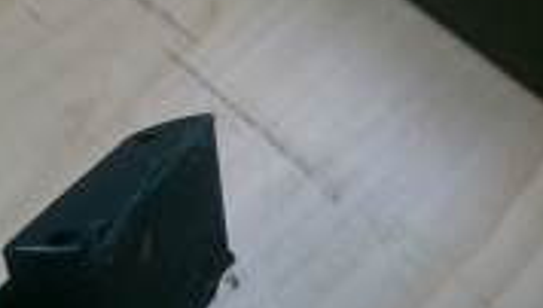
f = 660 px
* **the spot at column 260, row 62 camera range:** 8.0 inches.
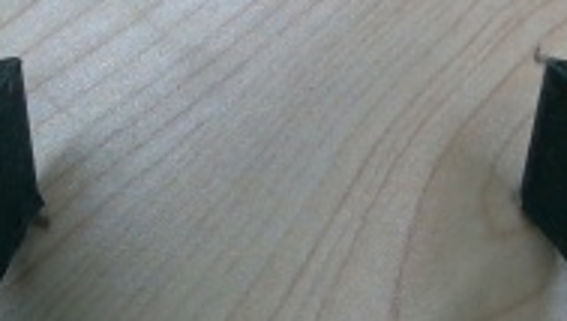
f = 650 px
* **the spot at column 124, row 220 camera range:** 4.0 inches.
